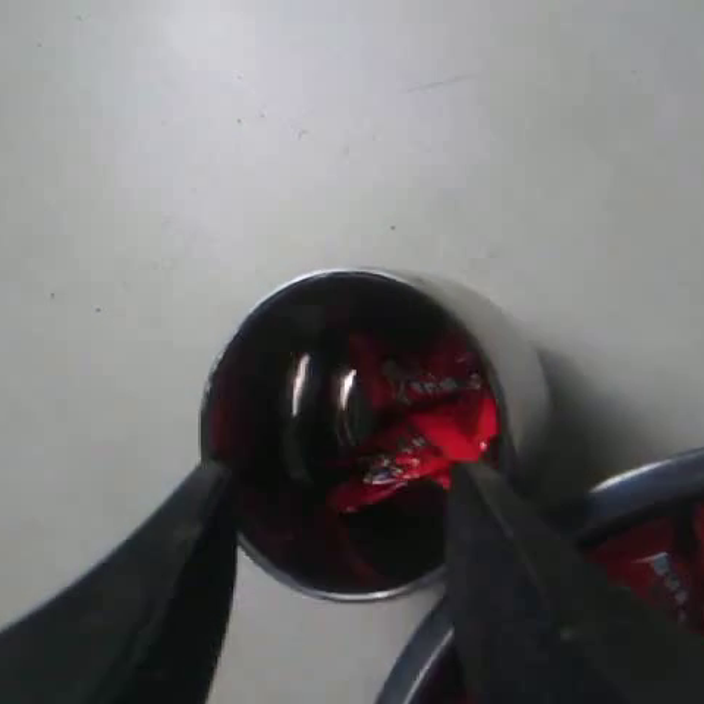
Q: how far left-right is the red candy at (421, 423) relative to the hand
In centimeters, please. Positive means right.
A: 2.1
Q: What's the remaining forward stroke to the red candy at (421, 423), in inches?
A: 2.5
